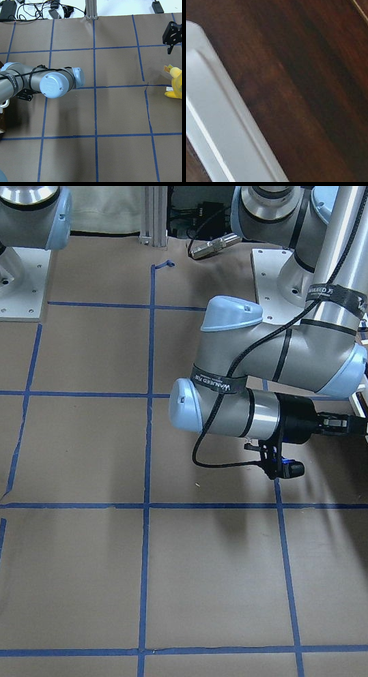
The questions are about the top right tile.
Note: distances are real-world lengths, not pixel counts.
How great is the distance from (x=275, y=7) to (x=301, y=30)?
0.089 ft

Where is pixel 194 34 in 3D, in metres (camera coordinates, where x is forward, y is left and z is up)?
(0.146, 0.032, 0.022)

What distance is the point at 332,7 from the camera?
302 millimetres

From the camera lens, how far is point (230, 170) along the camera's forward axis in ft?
0.423

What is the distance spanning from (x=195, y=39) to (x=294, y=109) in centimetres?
5.3

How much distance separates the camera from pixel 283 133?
0.166 meters

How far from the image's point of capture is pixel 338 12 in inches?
11.88

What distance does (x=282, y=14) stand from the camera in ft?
0.977

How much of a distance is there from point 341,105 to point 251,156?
0.169 meters

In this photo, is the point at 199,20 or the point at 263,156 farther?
the point at 199,20

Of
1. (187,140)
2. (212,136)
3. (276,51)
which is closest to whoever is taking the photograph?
(212,136)

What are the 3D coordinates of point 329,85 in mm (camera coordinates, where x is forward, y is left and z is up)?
(290, -40, 4)

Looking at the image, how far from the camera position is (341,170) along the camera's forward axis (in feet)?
0.556

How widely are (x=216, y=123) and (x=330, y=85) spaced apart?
172 mm

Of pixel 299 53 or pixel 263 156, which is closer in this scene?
pixel 263 156

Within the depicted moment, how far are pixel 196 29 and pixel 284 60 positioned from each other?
0.149 metres

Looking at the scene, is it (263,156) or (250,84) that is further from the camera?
(250,84)

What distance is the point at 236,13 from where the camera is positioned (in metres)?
0.170

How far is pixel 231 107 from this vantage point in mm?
132

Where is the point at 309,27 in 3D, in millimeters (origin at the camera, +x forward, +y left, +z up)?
(298, -25, 49)

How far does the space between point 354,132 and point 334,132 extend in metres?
0.015

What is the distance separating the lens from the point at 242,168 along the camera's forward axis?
12.9 centimetres

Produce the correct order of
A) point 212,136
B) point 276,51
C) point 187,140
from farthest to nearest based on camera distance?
1. point 276,51
2. point 187,140
3. point 212,136
